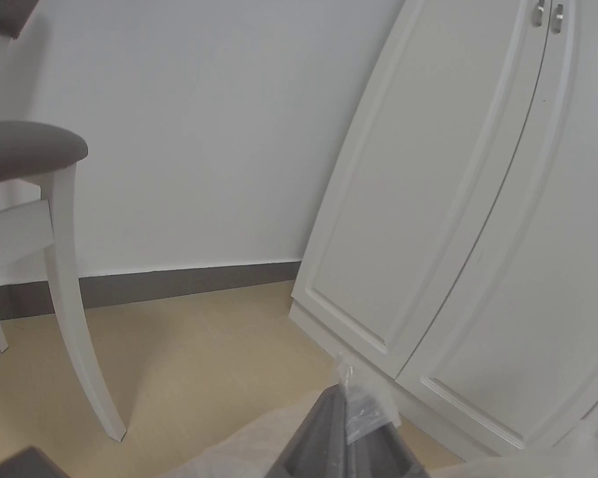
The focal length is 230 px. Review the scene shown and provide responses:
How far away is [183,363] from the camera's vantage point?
457 millimetres

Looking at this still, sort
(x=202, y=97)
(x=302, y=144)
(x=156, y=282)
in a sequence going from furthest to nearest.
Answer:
(x=302, y=144) > (x=156, y=282) > (x=202, y=97)

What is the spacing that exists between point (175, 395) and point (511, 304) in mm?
676

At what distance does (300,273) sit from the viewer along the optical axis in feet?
2.261

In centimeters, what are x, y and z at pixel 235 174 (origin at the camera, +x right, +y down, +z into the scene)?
(-18.7, -18.8, 66.5)

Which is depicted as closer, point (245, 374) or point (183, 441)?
point (183, 441)

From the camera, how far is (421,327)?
16.42 inches

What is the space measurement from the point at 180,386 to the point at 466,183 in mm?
710

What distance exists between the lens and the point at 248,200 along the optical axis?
730 mm

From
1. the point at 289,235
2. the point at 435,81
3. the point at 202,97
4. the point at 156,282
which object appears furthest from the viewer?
the point at 289,235

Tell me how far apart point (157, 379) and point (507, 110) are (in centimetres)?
89.2

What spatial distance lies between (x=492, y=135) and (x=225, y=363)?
763 mm

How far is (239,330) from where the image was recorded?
620 millimetres

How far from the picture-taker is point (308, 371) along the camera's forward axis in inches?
21.09

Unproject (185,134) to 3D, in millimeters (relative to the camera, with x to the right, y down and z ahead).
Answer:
(-283, -258, 532)

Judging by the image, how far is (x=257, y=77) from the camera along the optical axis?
1.867 feet

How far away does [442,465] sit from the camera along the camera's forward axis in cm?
29.1

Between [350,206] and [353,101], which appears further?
[353,101]

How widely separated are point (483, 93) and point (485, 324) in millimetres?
477

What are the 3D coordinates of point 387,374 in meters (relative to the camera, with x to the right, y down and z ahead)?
(0.211, 0.338, 0.477)

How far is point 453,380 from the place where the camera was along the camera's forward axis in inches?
13.77

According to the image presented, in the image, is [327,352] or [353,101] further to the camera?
[353,101]

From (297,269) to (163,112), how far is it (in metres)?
0.760
